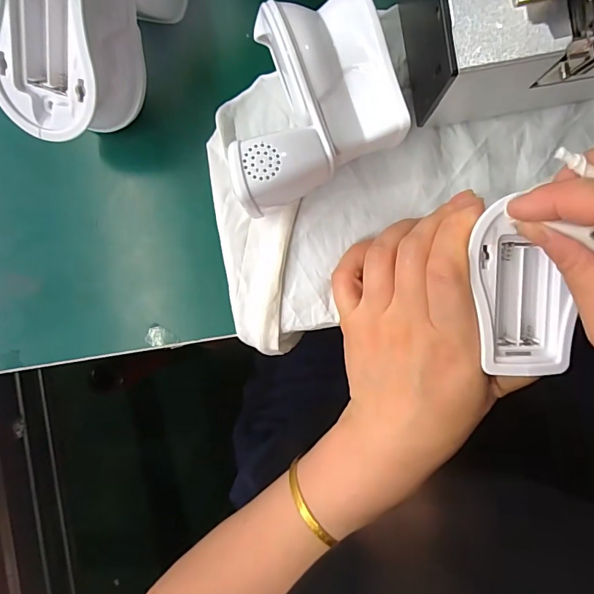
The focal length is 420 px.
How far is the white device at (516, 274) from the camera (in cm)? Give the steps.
Endpoints: (511, 194), (535, 376)
Real size ≈ 9.3 cm
Size in pixels = √((535 − 511)² + (376 − 194)²) = 184 px
Depth = focal length × real size / size in pixels = 420 × 9.3 / 184 = 21.2 cm
